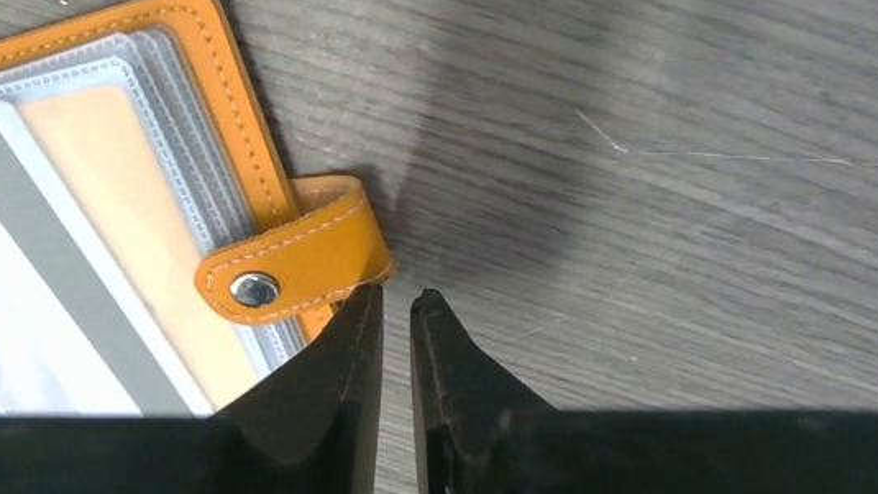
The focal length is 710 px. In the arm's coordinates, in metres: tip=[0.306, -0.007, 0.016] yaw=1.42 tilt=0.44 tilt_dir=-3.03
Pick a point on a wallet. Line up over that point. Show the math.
Wallet: at (69, 145)
Going straight down, the gripper lands at: (396, 284)
Gap right in the picture ≈ -0.064 m
Gap up in the picture ≈ 0.033 m
Picture right, in the arm's axes = (cos(yaw), sin(yaw)) = (cos(1.42), sin(1.42)) = (0.150, 0.989)
Picture up, in the arm's axes = (-sin(yaw), cos(yaw)) = (-0.989, 0.150)
Move = gap right × picture right + gap up × picture up = -0.064 × (0.150, 0.989) + 0.033 × (-0.989, 0.150) = (-0.042, -0.058) m
Target = tip + move = (0.306, -0.007) + (-0.042, -0.058) = (0.264, -0.065) m
Length of the move = √((-0.042)² + (-0.058)²) = 0.072 m
Already lined up (within 0.02 m)? 0.072 ≥ 0.02, so no
